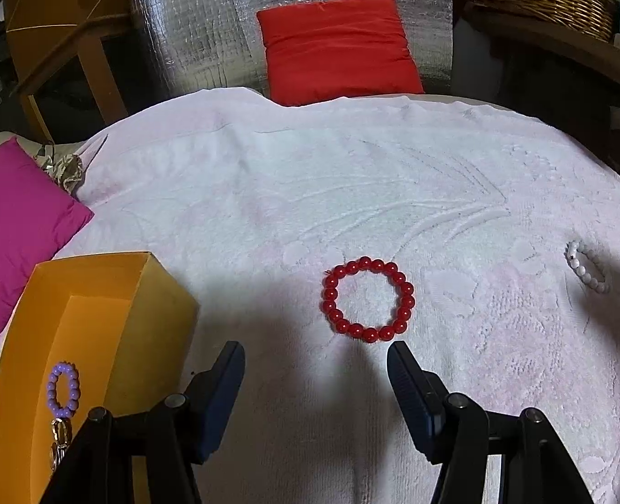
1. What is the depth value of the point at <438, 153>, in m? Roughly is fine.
0.30
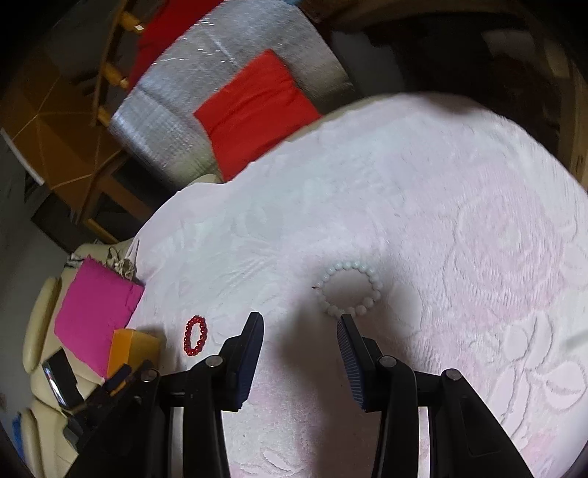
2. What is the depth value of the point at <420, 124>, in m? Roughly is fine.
0.27
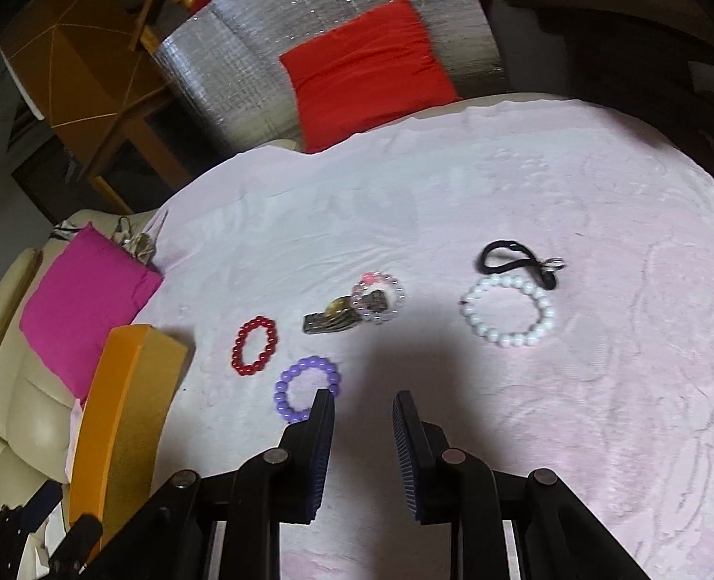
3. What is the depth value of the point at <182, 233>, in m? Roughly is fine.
0.65
